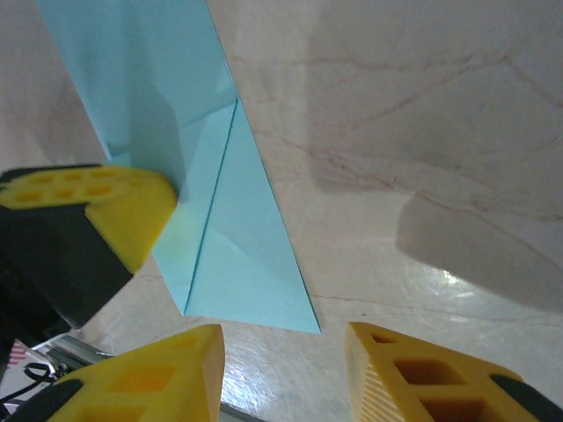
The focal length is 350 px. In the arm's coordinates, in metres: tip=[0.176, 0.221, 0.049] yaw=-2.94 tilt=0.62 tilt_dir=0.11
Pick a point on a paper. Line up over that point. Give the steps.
Paper: at (145, 61)
Spot straight below the gripper: (347, 273)
Error right in the image: about -0.093 m
Error up in the image: about 0.071 m
Image right, in the arm's axes = (cos(yaw), sin(yaw)) = (cos(-2.94), sin(-2.94)) = (-0.980, -0.200)
Image up, in the arm's axes = (-sin(yaw), cos(yaw)) = (0.200, -0.980)
Move = error right * image right + error up * image up = -0.093 * (-0.980, -0.200) + 0.071 * (0.200, -0.980) = (0.105, -0.051) m
New position = tip + move = (0.176, 0.221) + (0.105, -0.051) = (0.281, 0.170) m
Distance to move = sqrt(0.105^2 + (-0.051)^2) = 0.117 m
Lined up to begin with (within 0.02 m)? 0.117 >= 0.02, so no
